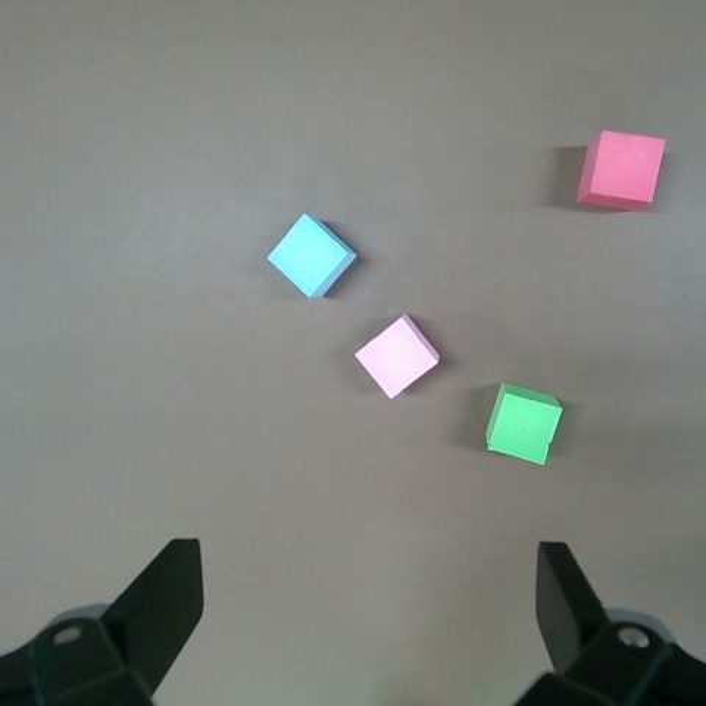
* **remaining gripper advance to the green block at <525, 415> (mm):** 410
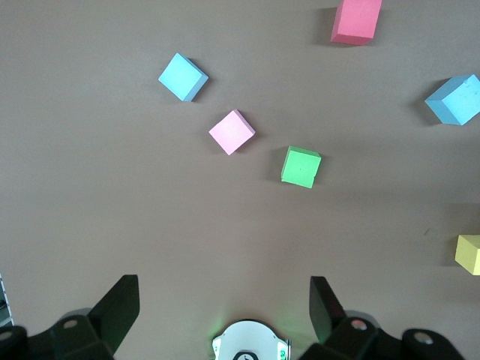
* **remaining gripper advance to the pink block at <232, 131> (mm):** 391
